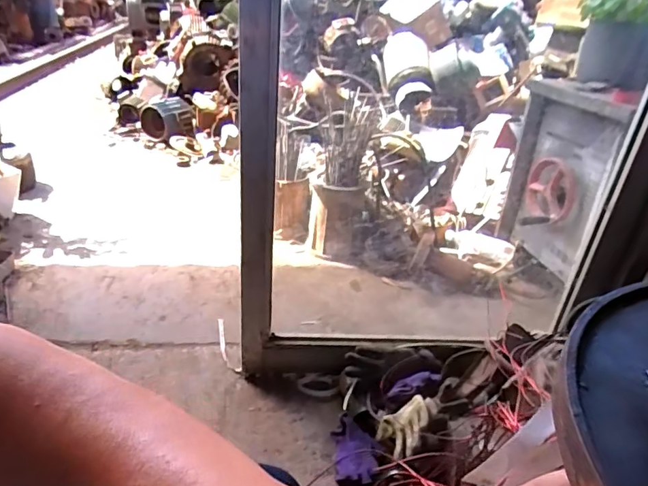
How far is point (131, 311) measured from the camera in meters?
1.369

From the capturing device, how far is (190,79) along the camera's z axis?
8.413ft

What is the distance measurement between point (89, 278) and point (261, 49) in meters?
1.031

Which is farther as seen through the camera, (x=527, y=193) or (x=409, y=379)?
(x=527, y=193)

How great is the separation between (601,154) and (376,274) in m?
0.668

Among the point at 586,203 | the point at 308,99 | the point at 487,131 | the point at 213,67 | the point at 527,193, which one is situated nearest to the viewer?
the point at 586,203

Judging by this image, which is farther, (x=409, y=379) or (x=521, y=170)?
(x=521, y=170)

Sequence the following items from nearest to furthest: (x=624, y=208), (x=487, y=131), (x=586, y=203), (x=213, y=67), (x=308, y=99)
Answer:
(x=624, y=208), (x=586, y=203), (x=487, y=131), (x=308, y=99), (x=213, y=67)

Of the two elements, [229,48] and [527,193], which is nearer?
[527,193]

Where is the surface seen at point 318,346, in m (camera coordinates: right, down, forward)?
(-0.013, 0.232, 1.103)

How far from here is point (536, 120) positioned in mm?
1472

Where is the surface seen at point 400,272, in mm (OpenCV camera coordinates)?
(230, 90, 1503)

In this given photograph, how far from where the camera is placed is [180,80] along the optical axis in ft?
8.142

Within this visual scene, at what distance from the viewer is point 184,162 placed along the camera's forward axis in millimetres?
2272

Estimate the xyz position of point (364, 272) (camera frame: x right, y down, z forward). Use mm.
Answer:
(123, 91, 1517)

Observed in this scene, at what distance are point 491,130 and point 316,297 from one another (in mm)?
919

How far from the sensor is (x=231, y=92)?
2376 mm

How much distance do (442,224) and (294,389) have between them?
0.830 metres

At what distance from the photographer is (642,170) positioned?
95.6 cm

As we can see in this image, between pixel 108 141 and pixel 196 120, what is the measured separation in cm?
52.1

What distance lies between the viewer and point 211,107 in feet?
8.414

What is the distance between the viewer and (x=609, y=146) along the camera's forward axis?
1134mm

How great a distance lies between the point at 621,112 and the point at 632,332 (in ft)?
3.480
